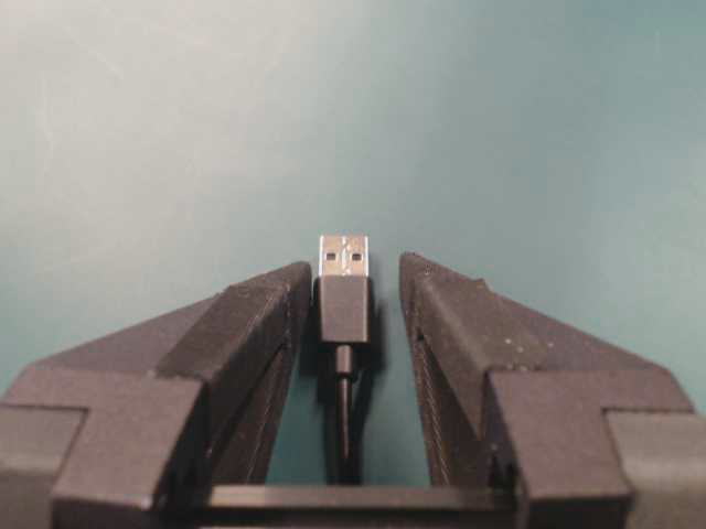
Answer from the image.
Tell me the distance from the viewpoint to the surface at (618, 320). Give it in centimeters. A rough figure will do. Answer: 15
Distance from the surface at (704, 348) to the surface at (704, 139), in centimeters? A rough figure will do. Answer: 5
Is it more than 7.8 cm from the camera to the surface at (703, 277)? Write 1 for yes and 0 for no. Answer: 1
